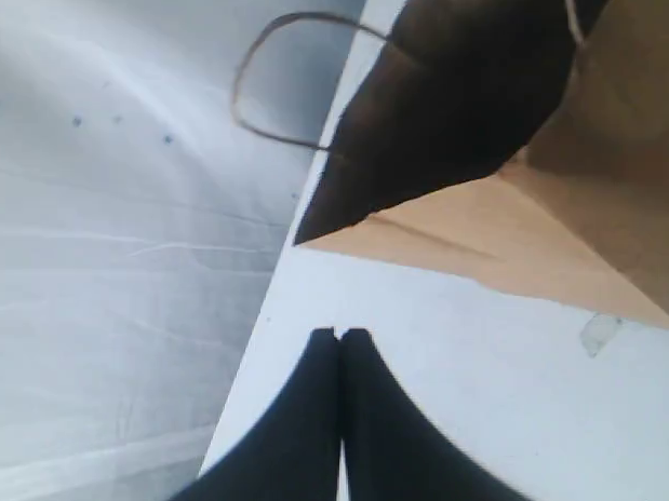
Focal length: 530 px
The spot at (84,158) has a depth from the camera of 57.5 cm.
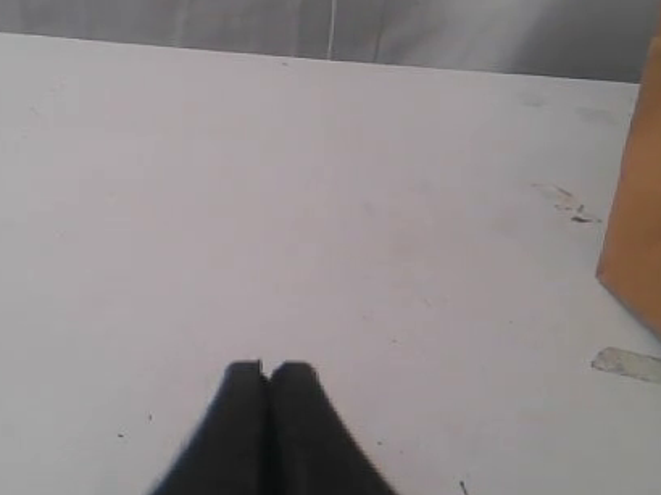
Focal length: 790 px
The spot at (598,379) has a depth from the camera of 40.7 cm.
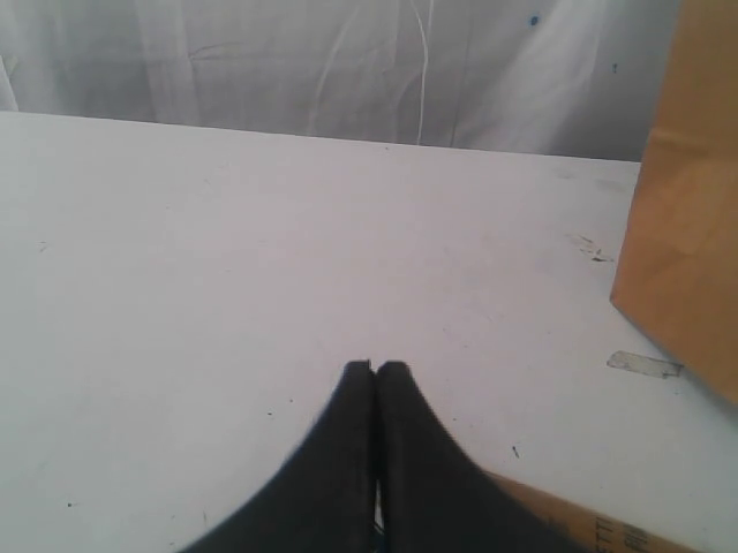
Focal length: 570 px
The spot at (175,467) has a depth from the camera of 29.8 cm.
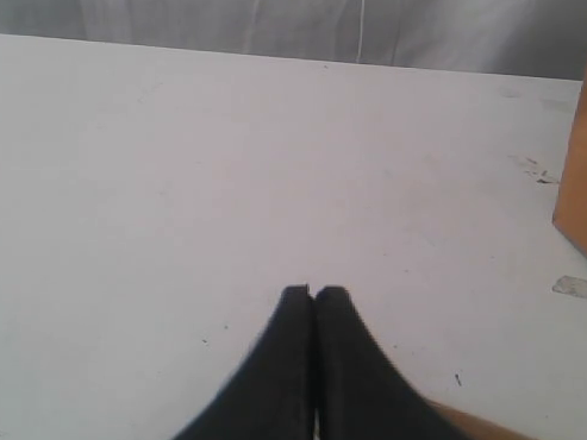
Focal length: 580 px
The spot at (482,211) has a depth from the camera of 47.1 cm.
